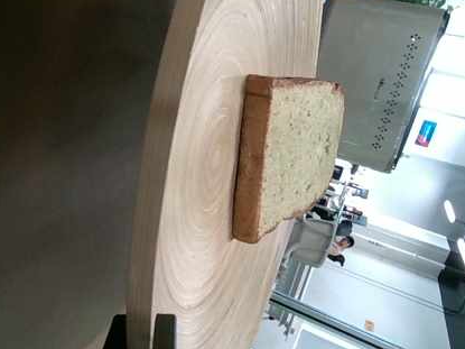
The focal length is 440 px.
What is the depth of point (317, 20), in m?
0.296
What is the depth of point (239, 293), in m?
0.283
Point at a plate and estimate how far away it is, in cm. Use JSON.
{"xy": [224, 71], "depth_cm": 19.2}
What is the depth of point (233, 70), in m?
0.201
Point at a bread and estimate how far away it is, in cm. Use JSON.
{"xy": [290, 154], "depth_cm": 25.3}
